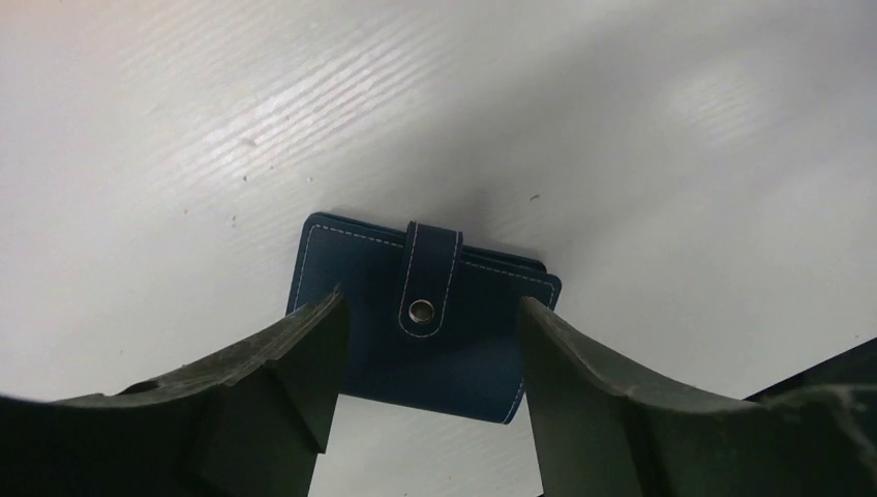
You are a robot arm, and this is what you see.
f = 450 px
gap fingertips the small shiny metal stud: 1.0 in
